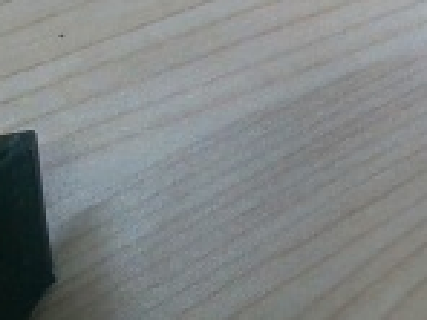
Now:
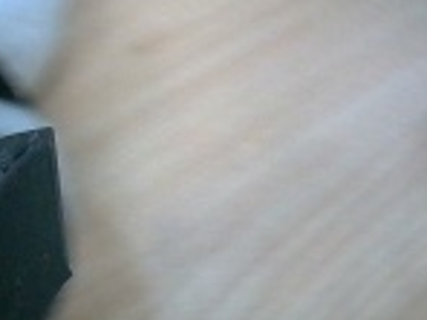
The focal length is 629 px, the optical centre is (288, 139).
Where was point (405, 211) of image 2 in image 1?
out of view
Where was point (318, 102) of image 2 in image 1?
out of view
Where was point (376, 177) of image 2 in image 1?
out of view
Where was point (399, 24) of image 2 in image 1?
out of view
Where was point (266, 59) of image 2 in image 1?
out of view
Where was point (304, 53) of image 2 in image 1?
out of view
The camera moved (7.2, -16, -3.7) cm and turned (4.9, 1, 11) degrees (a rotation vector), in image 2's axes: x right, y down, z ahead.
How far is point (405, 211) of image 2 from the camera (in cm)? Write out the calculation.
In image 1: out of view, so can't triangulate
Depth by eye ~ 21.6 cm
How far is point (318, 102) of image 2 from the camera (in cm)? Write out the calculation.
In image 1: out of view, so can't triangulate
Depth by eye ~ 24.2 cm
